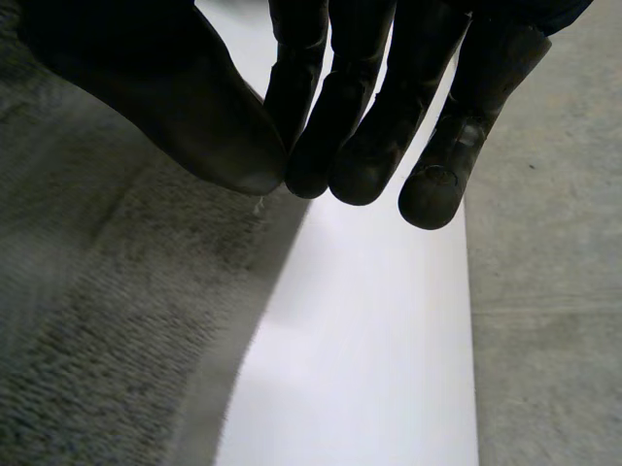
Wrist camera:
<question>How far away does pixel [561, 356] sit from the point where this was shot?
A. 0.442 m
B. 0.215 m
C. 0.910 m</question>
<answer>A</answer>
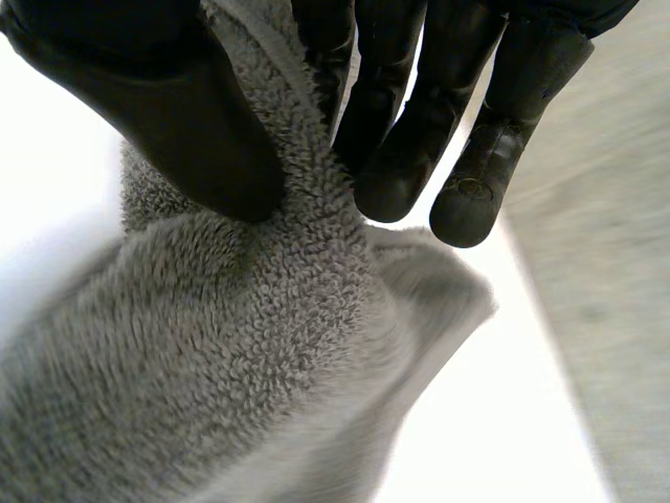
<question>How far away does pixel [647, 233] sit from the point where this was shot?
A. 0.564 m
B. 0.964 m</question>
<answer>A</answer>
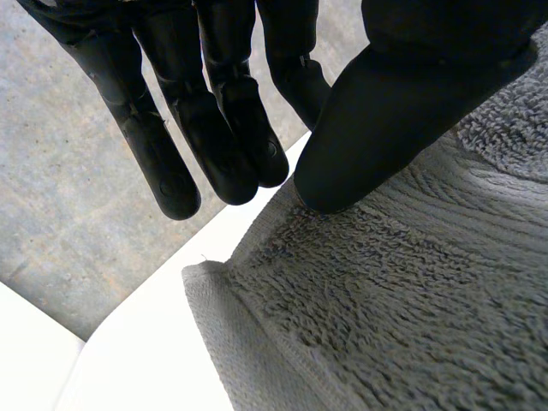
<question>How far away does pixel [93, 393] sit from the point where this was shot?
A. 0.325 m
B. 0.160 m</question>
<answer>A</answer>
